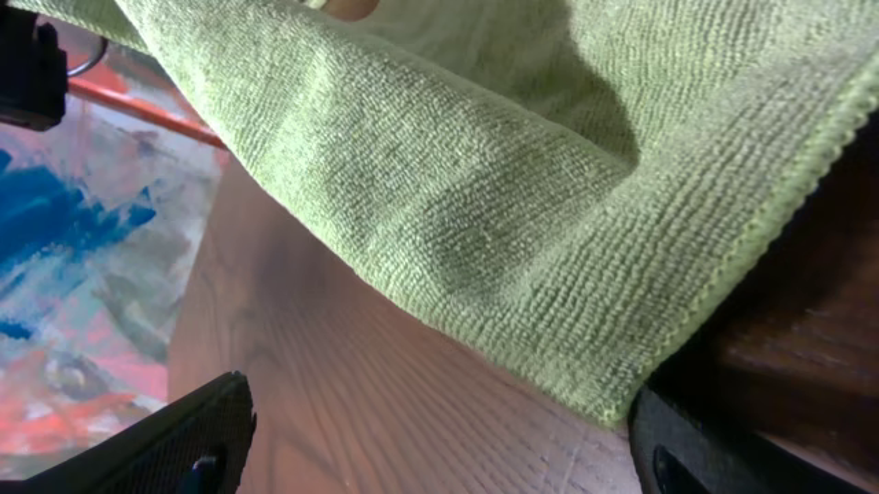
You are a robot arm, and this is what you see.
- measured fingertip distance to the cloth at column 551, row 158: 6.4 cm
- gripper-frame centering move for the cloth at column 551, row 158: 2.8 cm right, 4.5 cm up
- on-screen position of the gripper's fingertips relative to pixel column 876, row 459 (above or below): above
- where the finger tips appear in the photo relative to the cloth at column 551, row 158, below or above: below
